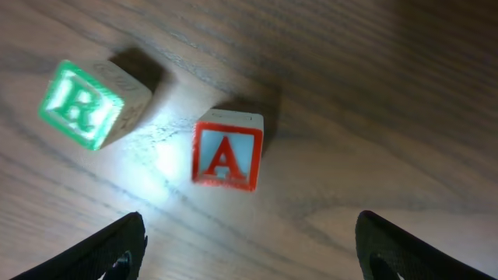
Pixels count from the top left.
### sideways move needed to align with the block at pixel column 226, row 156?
Left 0.008 metres.

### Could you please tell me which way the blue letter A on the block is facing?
The letter A on the block is actually red, not blue, and it appears upright in the photo.

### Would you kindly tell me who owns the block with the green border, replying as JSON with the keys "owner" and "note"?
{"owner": null, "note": "The photo does not show who owns the block, so I can't tell."}

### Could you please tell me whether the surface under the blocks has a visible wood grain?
Yes, the surface has a visible wood grain.

